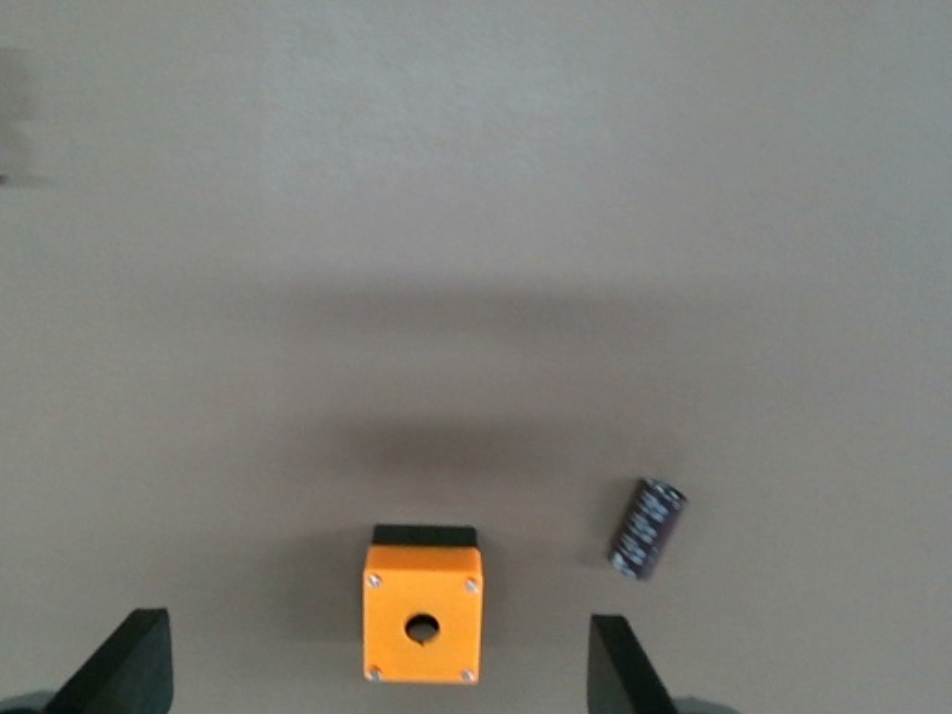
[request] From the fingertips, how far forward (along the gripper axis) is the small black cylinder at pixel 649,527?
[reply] 292 mm
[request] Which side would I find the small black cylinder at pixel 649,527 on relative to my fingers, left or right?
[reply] right
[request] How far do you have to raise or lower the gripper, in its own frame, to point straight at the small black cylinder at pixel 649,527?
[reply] down by 76 mm
